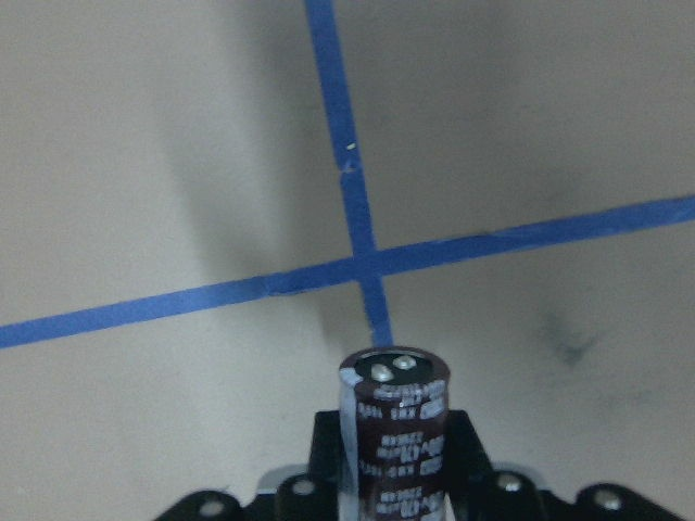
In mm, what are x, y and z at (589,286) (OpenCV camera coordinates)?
(98, 11, 208)

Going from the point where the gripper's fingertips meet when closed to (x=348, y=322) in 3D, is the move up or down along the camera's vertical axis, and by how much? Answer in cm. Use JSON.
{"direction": "up", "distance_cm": 3.2}

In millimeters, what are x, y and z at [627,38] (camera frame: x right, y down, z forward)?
(103, -83, 187)

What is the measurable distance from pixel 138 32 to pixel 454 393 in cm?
19.2

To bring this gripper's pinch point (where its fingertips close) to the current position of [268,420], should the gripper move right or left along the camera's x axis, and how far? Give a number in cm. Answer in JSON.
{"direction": "left", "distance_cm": 4.9}

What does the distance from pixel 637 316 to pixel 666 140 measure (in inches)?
2.84

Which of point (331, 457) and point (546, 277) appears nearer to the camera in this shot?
point (331, 457)

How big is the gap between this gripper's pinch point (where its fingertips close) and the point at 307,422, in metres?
0.07

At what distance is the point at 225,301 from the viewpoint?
0.21 metres

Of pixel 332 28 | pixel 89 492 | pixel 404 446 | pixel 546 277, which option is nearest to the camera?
pixel 404 446

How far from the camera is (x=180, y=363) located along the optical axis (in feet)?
0.71

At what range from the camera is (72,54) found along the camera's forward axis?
0.621 feet

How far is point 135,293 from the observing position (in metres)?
0.21

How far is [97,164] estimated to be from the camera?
19.8cm

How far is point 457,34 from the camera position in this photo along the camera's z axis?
187 millimetres

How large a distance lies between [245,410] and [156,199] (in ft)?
0.32

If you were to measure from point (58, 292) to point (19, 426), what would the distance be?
0.221 feet

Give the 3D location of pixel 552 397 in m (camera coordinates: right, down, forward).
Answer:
(0.087, 0.060, 0.219)

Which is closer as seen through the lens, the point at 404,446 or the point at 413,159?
the point at 404,446

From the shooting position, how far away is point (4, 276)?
0.21 m

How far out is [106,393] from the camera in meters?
0.22

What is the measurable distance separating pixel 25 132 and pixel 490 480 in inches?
8.06

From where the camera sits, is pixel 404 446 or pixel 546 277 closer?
pixel 404 446

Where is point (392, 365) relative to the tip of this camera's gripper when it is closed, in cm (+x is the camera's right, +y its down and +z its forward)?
(-0.1, -2.9, -2.0)

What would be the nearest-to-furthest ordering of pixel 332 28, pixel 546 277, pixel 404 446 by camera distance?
1. pixel 404 446
2. pixel 332 28
3. pixel 546 277

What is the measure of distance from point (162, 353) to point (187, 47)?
12.4cm

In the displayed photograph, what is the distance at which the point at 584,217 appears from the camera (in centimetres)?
20.2
